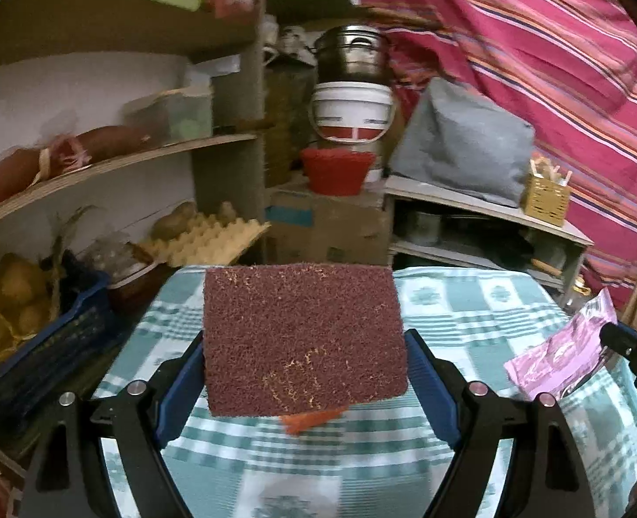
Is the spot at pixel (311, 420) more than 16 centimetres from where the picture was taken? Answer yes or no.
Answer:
yes
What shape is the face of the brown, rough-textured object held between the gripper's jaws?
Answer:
Roughly rectangular
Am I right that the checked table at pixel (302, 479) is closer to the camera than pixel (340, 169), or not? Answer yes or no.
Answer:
yes
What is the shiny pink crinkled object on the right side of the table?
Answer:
It is a pink plastic packet or wrapper.
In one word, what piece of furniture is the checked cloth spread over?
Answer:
Table
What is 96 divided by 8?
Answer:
96 divided by 8 is 12.
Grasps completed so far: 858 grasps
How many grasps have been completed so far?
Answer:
So far, 858 grasps have been completed.
